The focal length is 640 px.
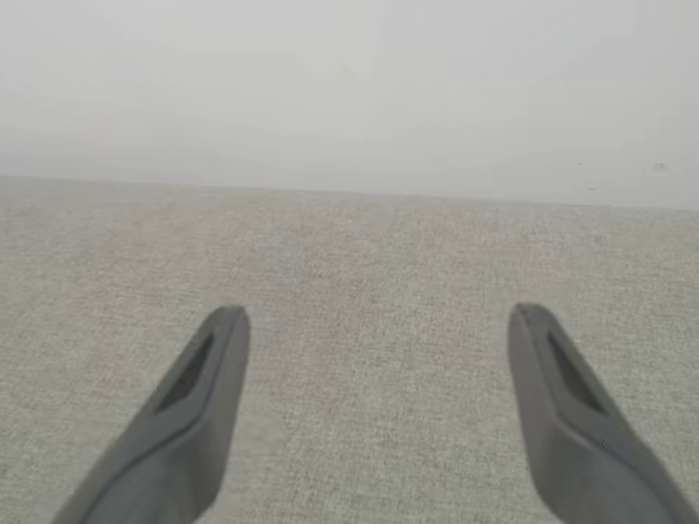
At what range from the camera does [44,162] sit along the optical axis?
2.171ft

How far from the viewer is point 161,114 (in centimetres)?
60.5

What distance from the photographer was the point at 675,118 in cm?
51.5

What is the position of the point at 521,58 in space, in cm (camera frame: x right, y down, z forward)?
(14.0, -16.6, 51.1)

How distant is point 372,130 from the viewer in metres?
0.574

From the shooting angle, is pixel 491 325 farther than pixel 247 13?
No

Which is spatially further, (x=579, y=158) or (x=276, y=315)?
(x=579, y=158)

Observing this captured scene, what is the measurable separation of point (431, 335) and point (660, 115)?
351 mm

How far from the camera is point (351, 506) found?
22.6 centimetres

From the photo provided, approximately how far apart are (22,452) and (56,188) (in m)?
0.245

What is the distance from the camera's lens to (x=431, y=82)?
536 mm

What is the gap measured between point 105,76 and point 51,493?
452 mm

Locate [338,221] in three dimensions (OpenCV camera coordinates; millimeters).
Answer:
(-7, -24, 378)

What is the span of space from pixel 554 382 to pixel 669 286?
259 millimetres

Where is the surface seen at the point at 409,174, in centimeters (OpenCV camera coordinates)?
(5.6, -8.2, 59.3)

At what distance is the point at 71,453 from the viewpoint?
25.0 cm

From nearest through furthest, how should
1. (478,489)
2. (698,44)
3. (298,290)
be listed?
(478,489)
(298,290)
(698,44)

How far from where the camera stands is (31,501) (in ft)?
0.773

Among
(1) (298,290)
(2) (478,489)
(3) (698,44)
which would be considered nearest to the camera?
(2) (478,489)

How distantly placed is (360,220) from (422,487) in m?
0.182

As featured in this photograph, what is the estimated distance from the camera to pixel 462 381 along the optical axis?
0.880ft

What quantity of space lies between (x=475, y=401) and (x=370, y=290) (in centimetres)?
8.4

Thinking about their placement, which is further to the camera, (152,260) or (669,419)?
(152,260)
